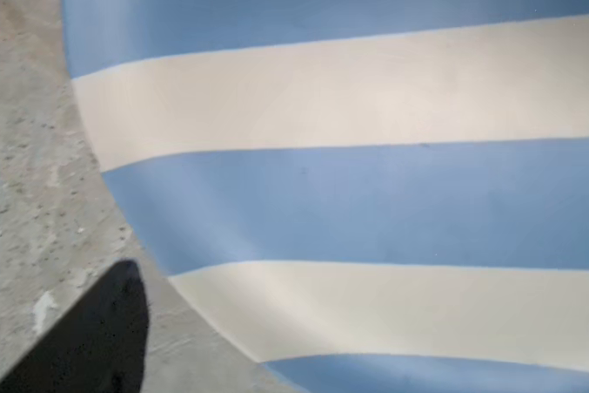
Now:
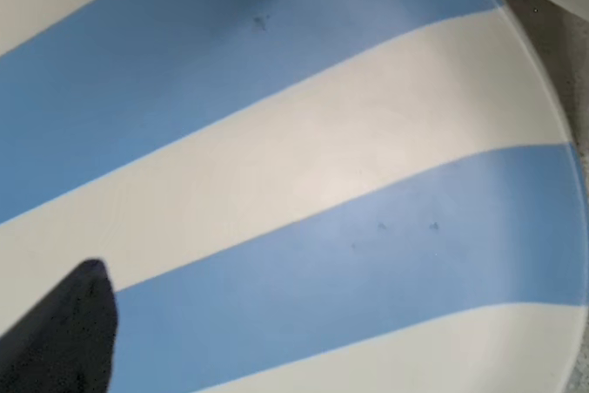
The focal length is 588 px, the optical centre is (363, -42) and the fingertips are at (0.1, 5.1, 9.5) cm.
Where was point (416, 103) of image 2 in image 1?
out of view
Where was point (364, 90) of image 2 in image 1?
out of view
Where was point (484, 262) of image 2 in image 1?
out of view
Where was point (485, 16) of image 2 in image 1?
out of view
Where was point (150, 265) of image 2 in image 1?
[391, 132]
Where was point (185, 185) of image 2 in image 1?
[464, 69]
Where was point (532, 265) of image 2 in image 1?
out of view
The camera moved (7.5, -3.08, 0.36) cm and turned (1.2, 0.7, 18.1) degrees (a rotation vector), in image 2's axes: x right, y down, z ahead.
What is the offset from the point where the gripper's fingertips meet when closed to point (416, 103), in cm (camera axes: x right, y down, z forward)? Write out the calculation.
In image 1: out of view, so can't triangulate
Depth: about 12.7 cm
Right of the camera: about 1.1 cm
Down from the camera: about 2.9 cm
Offset = (right, down, depth) - fingertips = (1.1, 2.9, 12.7) - (0.1, 5.1, 9.5) = (1.0, -2.2, 3.2) cm
Between the fingers? no
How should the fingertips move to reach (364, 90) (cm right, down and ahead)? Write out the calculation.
In image 1: out of view, so can't triangulate
Depth: about 12.9 cm
Right of the camera: about 0.0 cm
Down from the camera: about 2.7 cm
Offset = (right, down, depth) - fingertips = (0.0, 2.7, 12.9) - (0.1, 5.1, 9.5) = (-0.1, -2.4, 3.4) cm
Between the fingers? no
